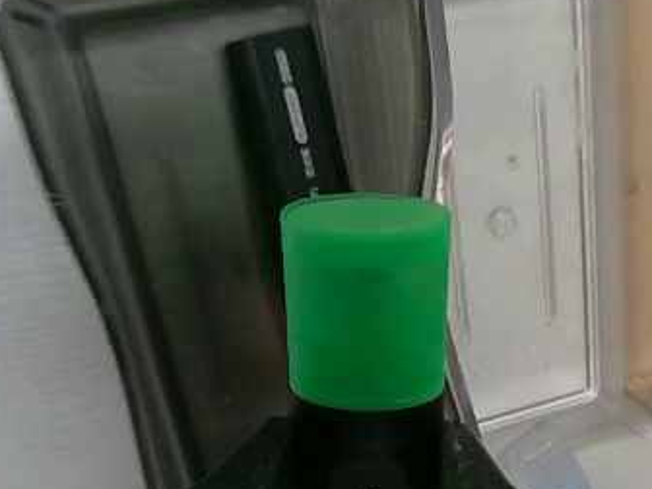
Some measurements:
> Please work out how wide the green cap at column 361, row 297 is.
2.6 centimetres
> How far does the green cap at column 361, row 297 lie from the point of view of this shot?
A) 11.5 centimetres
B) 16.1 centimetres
A
